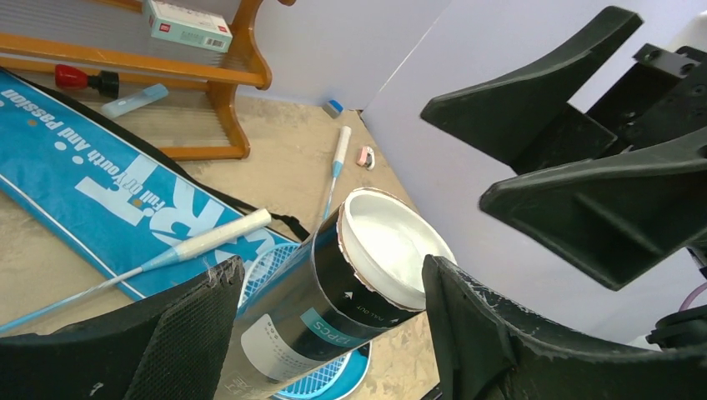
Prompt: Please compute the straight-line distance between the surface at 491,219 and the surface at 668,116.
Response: 71.3 cm

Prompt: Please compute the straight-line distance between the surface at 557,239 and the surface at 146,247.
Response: 48.8 cm

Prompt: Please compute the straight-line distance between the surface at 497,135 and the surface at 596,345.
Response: 15.7 cm

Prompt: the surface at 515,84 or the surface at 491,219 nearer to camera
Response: The surface at 515,84

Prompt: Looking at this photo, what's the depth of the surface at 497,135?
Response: 20.8 cm

